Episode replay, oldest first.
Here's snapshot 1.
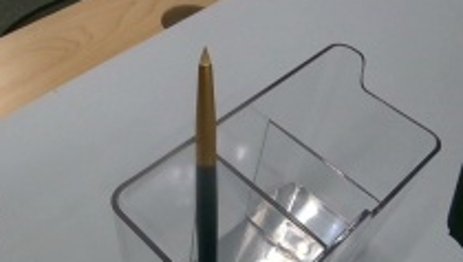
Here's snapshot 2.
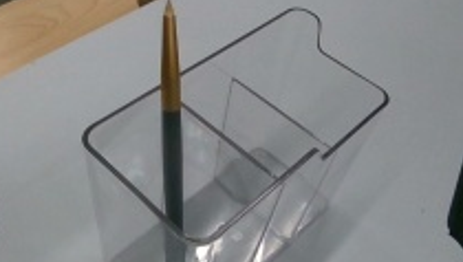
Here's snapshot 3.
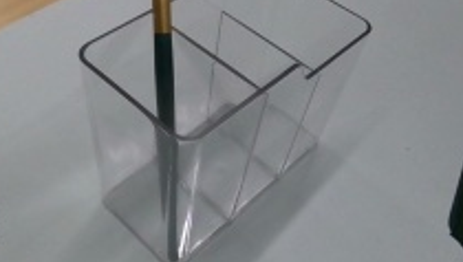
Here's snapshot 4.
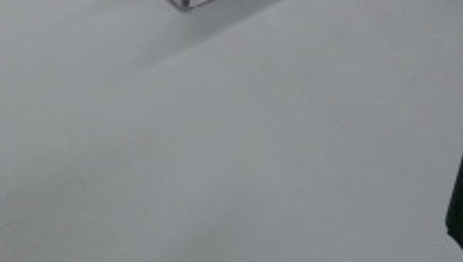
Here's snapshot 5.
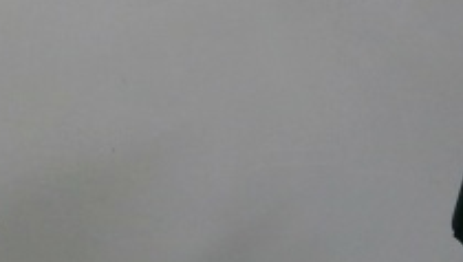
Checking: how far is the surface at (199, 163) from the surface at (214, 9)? Around 11.8 cm.
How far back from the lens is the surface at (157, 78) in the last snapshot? Around 25.5 cm.
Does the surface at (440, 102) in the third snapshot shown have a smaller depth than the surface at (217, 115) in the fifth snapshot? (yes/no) No.
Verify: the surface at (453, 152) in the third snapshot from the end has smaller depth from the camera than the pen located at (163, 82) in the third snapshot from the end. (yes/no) No.
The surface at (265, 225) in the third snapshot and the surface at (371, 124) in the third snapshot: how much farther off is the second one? Around 6.0 cm.
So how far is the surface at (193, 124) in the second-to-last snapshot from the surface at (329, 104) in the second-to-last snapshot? Around 8.1 cm.
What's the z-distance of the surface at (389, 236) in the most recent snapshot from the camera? Around 20.9 cm.
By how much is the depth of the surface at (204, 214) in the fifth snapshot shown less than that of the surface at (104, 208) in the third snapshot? 4.7 cm.
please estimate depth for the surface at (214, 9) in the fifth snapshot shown Around 29.9 cm.
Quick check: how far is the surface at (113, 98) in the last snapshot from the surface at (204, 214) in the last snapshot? Around 8.1 cm.
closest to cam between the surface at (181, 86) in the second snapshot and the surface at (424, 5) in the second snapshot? The surface at (181, 86) in the second snapshot.
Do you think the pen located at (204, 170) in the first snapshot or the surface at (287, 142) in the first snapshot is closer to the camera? The pen located at (204, 170) in the first snapshot.
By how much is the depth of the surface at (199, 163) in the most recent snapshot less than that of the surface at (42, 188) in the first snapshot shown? 4.8 cm.
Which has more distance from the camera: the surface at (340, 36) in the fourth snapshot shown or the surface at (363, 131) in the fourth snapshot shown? The surface at (340, 36) in the fourth snapshot shown.
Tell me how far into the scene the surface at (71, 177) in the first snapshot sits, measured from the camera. Around 27.6 cm.
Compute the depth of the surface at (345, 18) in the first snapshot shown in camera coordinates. Around 41.3 cm.
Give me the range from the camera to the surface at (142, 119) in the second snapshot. Around 18.7 cm.
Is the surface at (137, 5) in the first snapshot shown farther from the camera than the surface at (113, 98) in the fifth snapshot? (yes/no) Yes.
